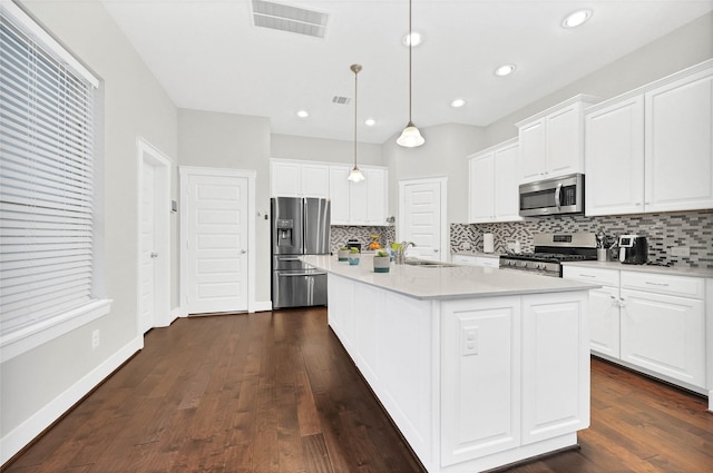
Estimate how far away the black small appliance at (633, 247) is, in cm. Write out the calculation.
Opposite edges: (633, 234), (633, 264)
Real size ≈ 26.9 cm
Apparent size = 264 − 234 = 30 px
Focal length ≈ 310 px
Depth = focal length × real size ÷ apparent size = 310 × 26.9 ÷ 30 = 278.0 cm
